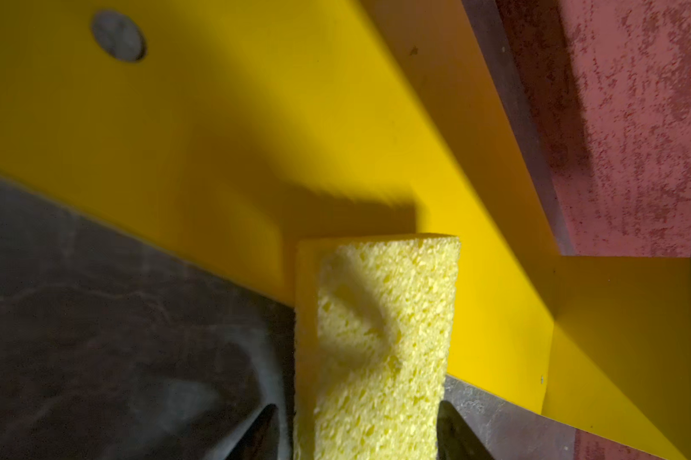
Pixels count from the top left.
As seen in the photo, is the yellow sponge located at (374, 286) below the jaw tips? No.
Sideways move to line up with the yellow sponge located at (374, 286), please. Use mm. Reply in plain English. My estimate is 5 mm right.
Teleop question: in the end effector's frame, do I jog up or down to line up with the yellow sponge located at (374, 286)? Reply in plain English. Move up.
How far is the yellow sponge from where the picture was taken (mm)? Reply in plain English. Looks like 100 mm.
